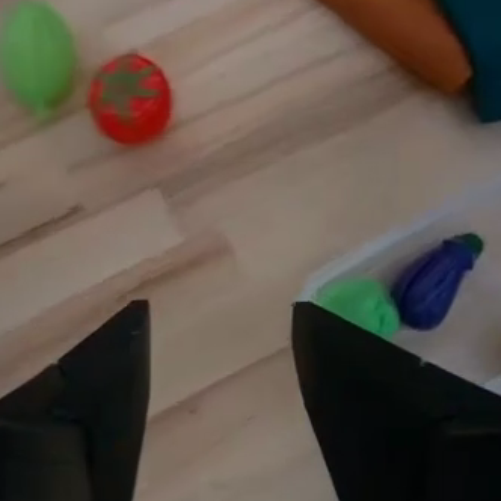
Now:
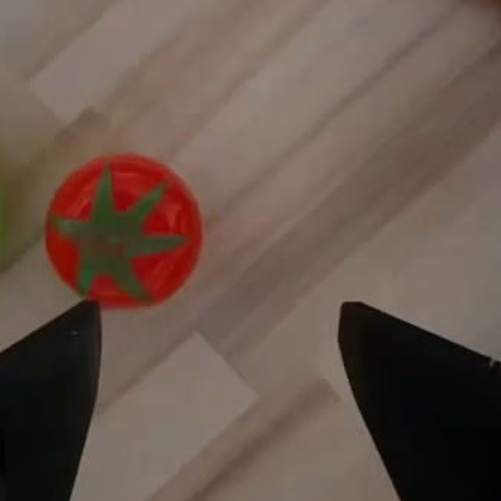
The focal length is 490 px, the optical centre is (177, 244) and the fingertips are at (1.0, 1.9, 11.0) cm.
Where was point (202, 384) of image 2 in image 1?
[151, 220]
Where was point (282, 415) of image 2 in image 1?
[195, 257]
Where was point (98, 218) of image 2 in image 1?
[119, 72]
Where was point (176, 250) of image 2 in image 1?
[154, 100]
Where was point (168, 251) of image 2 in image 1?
[150, 97]
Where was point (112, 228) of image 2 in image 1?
[124, 79]
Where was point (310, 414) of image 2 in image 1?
[213, 261]
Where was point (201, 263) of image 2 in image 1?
[170, 144]
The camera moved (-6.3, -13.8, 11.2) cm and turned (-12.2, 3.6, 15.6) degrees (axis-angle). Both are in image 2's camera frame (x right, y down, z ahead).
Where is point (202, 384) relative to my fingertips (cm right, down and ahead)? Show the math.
In image 1: (151, 220)
Lens distortion: small
Without the rotation = (151, 220) rotated by (12.2, -3.6, -15.6) degrees = (99, 126)
Parallax in y = 126 - 384 = -258 px
Pixels from centre = 126 - 244 = -118 px
Depth = (focal length × move down - pixels from centre × move ahead) / parallax = (490 × (-13.8) - (-118) × 11.2) / (-258) = (-6762 - (-1321.6)) / (-258) = -5440.4 / (-258) = 21.1 cm
Right of the camera = (x - centre x) × depth / focal length = (202 - 177) × 21.1 / 490 = 1.1 cm
Down from the camera = (y - centre y) × depth / focal length = (384 - 244) × 21.1 / 490 = 6.0 cm
From the fingertips = (right, down, depth) - fingertips = (1.1, 6.0, 21.1) - (1.0, 1.9, 11.0) = (0.1, 4.1, 10.1) cm
Is that point where the fingertips would close? no
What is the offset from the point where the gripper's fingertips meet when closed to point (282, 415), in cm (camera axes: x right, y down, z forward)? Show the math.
In image 1: (195, 257)
Lens distortion: small
Without the rotation = (195, 257) rotated by (12.2, -3.6, -15.6) degrees = (153, 152)
Parallax in y = 152 - 415 = -263 px
Pixels from centre = 152 - 244 = -92 px
Depth = (focal length × move down - pixels from centre × move ahead) / parallax = (490 × (-13.8) - (-92) × 11.2) / (-263) = (-6762 - (-1030.4)) / (-263) = -5731.6 / (-263) = 21.8 cm
Right of the camera = (x - centre x) × depth / focal length = (282 - 177) × 21.8 / 490 = 4.7 cm
Down from the camera = (y - centre y) × depth / focal length = (415 - 244) × 21.8 / 490 = 7.6 cm
From the fingertips = (right, down, depth) - fingertips = (4.7, 7.6, 21.8) - (1.0, 1.9, 11.0) = (3.7, 5.7, 10.8) cm
Is that point where the fingertips would close? no
